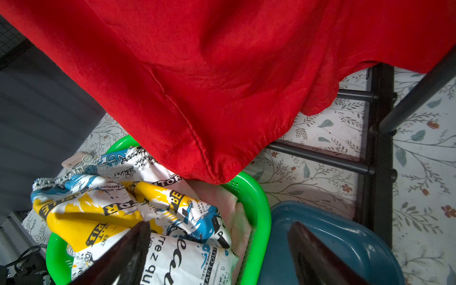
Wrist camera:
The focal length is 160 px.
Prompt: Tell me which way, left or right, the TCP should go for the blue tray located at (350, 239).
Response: right

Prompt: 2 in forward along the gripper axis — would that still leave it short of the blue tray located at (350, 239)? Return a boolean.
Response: true

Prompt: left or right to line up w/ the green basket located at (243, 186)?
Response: right

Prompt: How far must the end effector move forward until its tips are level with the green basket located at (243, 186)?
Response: about 14.1 cm

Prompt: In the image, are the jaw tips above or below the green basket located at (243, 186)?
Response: below

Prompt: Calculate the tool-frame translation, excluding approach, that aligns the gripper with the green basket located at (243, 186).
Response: 3.4 cm to the right, then 9.4 cm down

